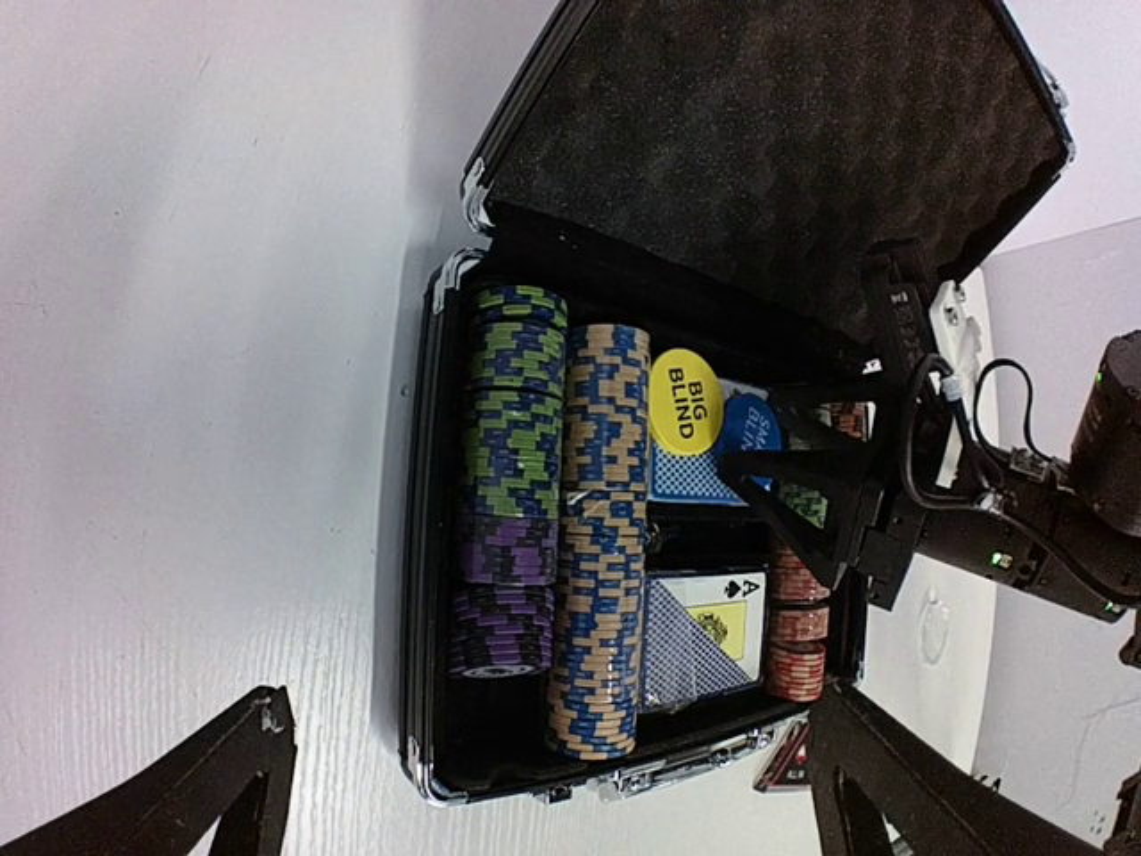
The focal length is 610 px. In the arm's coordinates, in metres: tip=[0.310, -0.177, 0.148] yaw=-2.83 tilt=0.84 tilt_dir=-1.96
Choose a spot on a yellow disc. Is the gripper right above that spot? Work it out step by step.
Yellow disc: at (687, 405)
Spot straight below the gripper: (328, 611)
Offset right in the image: about 0.147 m
Offset up in the image: about 0.089 m
Image right, in the arm's axes = (cos(yaw), sin(yaw)) = (cos(-2.83), sin(-2.83)) = (-0.952, -0.307)
Image up, in the arm's axes = (-sin(yaw), cos(yaw)) = (0.307, -0.952)
Move = offset right * image right + offset up * image up = 0.147 * (-0.952, -0.307) + 0.089 * (0.307, -0.952) = (-0.113, -0.130) m
Goal = tip + move = (0.310, -0.177) + (-0.113, -0.130) = (0.197, -0.307) m
Distance to move = sqrt((-0.113)^2 + (-0.130)^2) = 0.172 m
Lined up (within 0.02 m)? 0.172 >= 0.02, so no
